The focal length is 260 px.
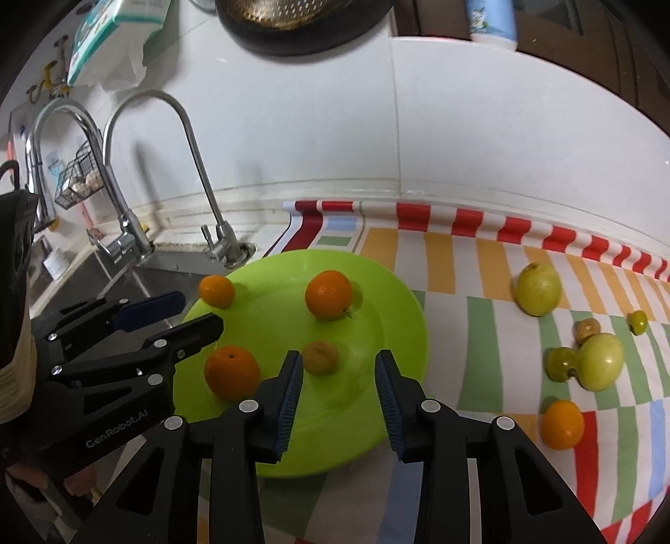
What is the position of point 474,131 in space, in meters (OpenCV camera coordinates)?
(0.155, -0.179, 0.226)

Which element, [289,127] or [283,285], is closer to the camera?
[283,285]

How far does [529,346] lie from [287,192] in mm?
356

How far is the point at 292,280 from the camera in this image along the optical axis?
25.9 centimetres

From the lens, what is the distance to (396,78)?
211 millimetres

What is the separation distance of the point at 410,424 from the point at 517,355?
16.1 centimetres

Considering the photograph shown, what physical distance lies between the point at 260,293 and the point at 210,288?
5.2 centimetres

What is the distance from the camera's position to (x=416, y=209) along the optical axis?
0.957 ft

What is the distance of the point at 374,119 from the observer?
255 mm

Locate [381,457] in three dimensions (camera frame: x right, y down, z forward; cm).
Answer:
(2.7, 10.8, 13.7)

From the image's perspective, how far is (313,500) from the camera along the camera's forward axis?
4.65 inches

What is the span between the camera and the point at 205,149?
1.106 feet

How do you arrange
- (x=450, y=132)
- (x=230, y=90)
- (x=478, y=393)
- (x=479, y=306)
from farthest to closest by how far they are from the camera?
(x=230, y=90)
(x=450, y=132)
(x=479, y=306)
(x=478, y=393)

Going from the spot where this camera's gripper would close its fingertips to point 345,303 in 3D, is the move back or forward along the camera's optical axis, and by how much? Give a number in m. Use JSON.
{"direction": "forward", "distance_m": 0.075}

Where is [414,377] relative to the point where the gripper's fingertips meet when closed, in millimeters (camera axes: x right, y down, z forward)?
(49, 23, 29)

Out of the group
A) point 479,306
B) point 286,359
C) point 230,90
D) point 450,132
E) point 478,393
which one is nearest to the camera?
point 286,359

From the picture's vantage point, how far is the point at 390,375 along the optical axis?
9.7 centimetres

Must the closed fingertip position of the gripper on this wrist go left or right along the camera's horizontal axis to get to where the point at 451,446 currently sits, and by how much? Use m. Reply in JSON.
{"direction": "right", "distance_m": 0.030}

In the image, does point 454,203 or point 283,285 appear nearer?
point 283,285

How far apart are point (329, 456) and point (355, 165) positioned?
312 millimetres

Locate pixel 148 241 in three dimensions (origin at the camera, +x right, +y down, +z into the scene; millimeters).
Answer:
(-397, -97, 425)

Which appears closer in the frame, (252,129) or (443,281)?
(443,281)

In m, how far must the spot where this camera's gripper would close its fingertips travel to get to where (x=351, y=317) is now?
0.092

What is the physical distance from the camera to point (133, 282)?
37.2 cm

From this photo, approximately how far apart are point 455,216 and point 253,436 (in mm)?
300

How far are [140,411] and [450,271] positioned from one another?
0.278m

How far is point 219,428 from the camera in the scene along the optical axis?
6.5 centimetres
